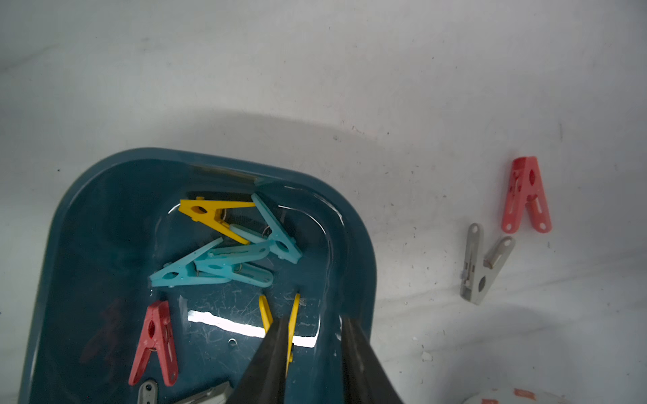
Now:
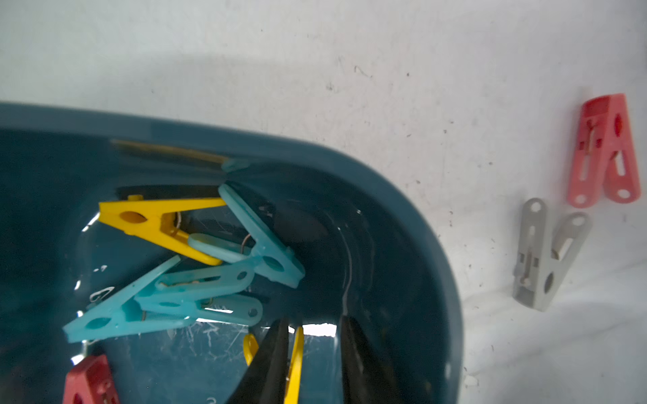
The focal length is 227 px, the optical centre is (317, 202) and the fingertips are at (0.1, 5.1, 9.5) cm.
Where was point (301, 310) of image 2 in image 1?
[298, 280]
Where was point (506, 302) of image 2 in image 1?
[455, 298]
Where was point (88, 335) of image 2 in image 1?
[164, 283]
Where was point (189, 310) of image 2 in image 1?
[227, 272]
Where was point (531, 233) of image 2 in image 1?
[471, 248]
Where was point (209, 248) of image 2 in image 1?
[242, 233]
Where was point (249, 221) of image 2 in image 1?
[269, 217]
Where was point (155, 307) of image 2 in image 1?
[206, 268]
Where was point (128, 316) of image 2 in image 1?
[189, 273]
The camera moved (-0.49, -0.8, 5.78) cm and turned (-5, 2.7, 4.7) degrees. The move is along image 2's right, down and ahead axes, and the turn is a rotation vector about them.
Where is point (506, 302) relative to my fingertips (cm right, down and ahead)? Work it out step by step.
Match in image 1: (455, 298)
Lens distortion: small
With the camera's turn undone = (455, 298) rotated by (5, -2.7, -4.7) degrees = (443, 263)
Disparity in x = 443 - 506 = -63 px
Pixels from centre = 443 - 317 = 126 px
Depth = (focal length * move right - pixels from centre * move ahead) / disparity = (227 * (-0.49) - 126 * 5.78) / (-63) = (-111.23 - 728.28) / (-63) = -839.51 / (-63) = 13.3 cm
Right of the camera ≈ 11.2 cm
Down from the camera ≈ 5.5 cm
From the fingertips = (right, down, depth) - fingertips = (11.2, 5.5, 13.3) - (0.1, 5.1, 9.5) = (11.1, 0.4, 3.8) cm
Between the fingers? no
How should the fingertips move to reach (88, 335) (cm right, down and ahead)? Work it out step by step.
Match in image 1: (164, 283)
Lens distortion: small
With the camera's turn undone = (164, 283) rotated by (5, -2.7, -4.7) degrees = (159, 276)
Disparity in x = 159 - 88 = 71 px
Pixels from centre = 159 - 317 = -158 px
Depth = (focal length * move right - pixels from centre * move ahead) / disparity = (227 * (-0.49) - (-158) * 5.78) / 71 = (-111.23 - (-913.24)) / 71 = 802.01 / 71 = 11.3 cm
Right of the camera ≈ -11.4 cm
Down from the camera ≈ 6.2 cm
From the fingertips = (right, down, depth) - fingertips = (-11.4, 6.2, 11.3) - (0.1, 5.1, 9.5) = (-11.5, 1.1, 1.8) cm
Between the fingers? no
